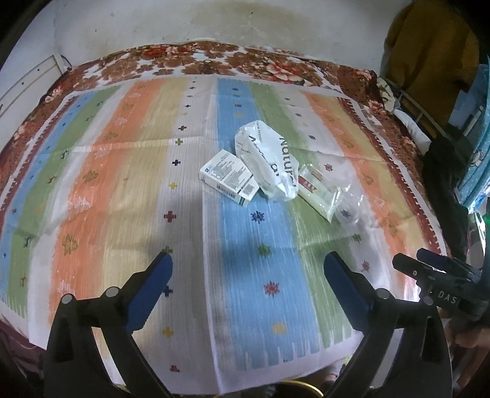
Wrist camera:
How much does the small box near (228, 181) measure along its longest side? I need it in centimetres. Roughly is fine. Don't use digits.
Ten centimetres

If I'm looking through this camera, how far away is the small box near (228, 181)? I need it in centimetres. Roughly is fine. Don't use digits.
Thirty-one centimetres

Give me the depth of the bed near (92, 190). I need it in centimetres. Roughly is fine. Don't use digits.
Twenty-seven centimetres

